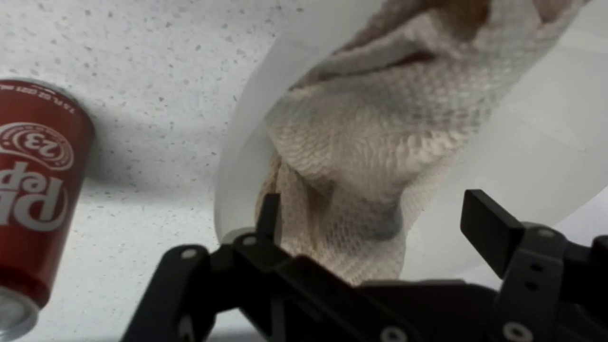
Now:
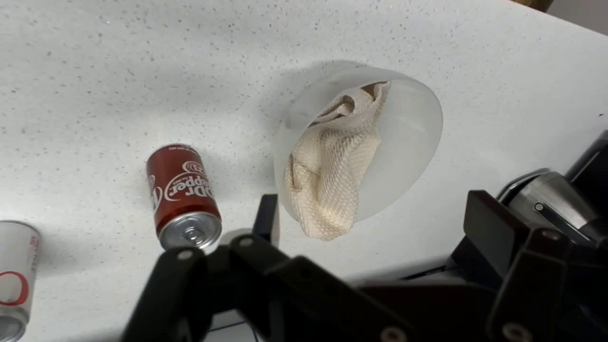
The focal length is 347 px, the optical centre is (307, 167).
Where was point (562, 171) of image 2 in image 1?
out of view
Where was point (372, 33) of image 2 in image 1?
out of view
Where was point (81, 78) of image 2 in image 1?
out of view
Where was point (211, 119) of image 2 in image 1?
[105, 37]
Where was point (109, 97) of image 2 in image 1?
out of view
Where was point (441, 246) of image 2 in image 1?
hidden
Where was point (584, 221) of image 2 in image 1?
out of view
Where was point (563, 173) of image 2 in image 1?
out of view
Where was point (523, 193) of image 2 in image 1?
out of view
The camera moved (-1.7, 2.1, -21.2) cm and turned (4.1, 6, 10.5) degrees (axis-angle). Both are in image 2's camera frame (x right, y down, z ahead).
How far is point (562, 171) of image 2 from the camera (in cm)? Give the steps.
In image 1: out of view, so can't triangulate
Estimated depth ~ 85.0 cm
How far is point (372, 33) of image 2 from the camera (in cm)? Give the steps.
In image 1: out of view, so can't triangulate
Estimated depth ~ 38.2 cm
